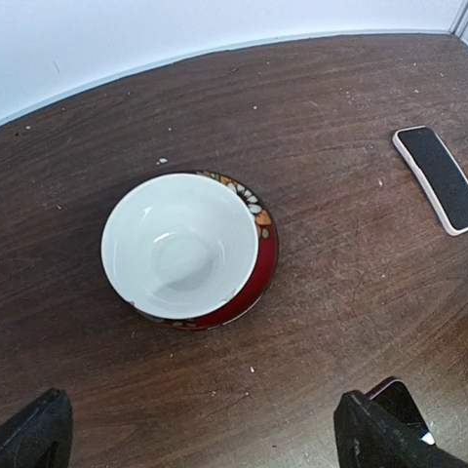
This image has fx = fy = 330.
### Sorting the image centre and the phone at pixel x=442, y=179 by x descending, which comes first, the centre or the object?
The object.

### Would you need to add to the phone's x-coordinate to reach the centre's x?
No.

